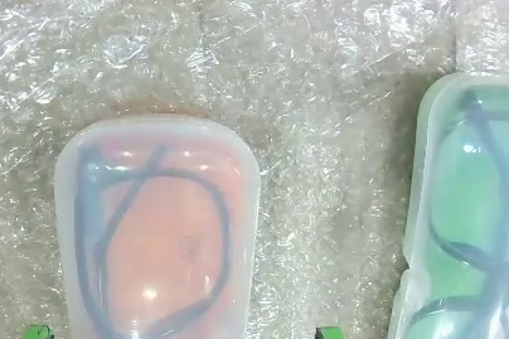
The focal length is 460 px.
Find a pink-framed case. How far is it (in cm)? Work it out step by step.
Position in the image: (156, 330)
Edge pixels: (68, 308), (248, 308)
Size in the image = 248 - 68 = 180 px
True size ≈ 6.8 cm
Distance from the camera = focal length · true size / size in the image = 460 · 6.8 / 180 = 17.4 cm
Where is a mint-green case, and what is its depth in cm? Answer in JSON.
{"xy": [475, 255], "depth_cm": 14.6}
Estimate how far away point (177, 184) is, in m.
0.15
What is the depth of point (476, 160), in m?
0.14
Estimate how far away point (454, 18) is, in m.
0.13
